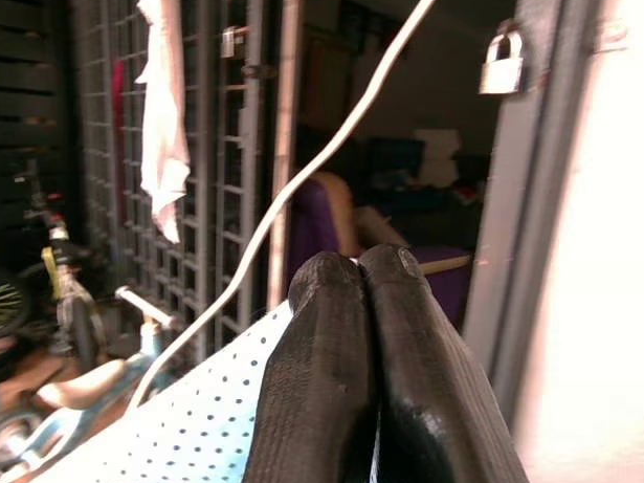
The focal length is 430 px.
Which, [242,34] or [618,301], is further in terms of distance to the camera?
[242,34]

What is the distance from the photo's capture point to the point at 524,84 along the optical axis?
502 millimetres

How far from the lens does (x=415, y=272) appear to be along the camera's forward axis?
82 millimetres

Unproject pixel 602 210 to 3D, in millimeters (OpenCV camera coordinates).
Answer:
(341, -38, 507)

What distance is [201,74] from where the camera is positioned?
1.044 metres

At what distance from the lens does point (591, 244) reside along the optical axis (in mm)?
526

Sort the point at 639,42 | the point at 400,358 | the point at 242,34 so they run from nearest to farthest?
the point at 400,358
the point at 639,42
the point at 242,34

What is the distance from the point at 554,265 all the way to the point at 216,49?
906 millimetres

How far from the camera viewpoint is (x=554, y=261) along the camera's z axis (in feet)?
1.836

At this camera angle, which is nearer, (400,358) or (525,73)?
(400,358)

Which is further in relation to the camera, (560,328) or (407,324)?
(560,328)

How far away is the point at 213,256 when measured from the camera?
118.7 centimetres

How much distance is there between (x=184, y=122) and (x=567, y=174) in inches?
36.65

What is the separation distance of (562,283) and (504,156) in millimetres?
191

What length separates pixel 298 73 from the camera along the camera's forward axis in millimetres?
1038

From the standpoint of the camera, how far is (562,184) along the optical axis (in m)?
0.528

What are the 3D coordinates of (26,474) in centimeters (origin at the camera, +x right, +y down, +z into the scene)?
(-76.7, 60.4, 110.5)

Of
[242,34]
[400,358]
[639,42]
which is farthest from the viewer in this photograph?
[242,34]

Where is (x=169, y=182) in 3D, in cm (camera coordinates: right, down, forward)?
(-37.9, -14.6, 105.0)

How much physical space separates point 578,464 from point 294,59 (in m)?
0.952

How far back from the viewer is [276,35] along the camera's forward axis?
0.994 metres

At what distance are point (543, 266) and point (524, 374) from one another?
0.546ft

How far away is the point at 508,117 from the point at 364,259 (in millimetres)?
509
